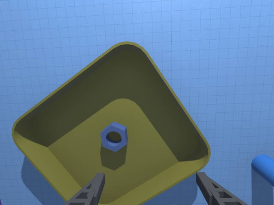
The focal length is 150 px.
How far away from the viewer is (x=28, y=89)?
24.8 cm

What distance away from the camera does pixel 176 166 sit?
0.831 feet

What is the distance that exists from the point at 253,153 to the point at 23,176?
410 millimetres

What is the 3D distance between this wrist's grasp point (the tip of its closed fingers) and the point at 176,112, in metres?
0.14

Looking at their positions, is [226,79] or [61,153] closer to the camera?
[226,79]

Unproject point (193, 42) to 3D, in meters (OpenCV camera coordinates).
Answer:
(0.086, -0.091, 0.228)

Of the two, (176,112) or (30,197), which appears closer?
(176,112)

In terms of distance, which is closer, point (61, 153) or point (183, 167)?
point (183, 167)

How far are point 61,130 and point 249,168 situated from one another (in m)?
0.33

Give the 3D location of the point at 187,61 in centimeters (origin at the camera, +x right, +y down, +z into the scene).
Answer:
(7.8, -6.4, 23.3)

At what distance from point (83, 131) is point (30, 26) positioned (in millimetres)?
183

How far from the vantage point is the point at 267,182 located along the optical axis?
0.869 ft

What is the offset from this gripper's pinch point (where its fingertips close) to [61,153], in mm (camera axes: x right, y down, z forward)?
(-143, 25, 134)

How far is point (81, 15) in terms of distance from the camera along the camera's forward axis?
0.23m

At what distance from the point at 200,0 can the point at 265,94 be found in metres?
0.18

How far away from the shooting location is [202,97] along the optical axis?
242mm

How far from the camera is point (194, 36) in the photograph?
226 millimetres

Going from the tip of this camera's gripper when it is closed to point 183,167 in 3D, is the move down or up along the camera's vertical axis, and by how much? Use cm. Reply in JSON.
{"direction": "down", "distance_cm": 3.9}

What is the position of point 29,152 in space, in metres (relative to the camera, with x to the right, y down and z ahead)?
(-0.163, 0.076, 0.228)

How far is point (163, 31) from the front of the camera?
0.744 feet

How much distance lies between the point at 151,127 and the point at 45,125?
179 mm

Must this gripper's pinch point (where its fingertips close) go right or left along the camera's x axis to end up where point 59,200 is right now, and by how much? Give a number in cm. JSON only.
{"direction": "left", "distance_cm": 15.8}

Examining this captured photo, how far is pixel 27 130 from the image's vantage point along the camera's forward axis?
243 millimetres

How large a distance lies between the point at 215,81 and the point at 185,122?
3.14 inches

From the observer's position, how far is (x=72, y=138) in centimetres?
25.8
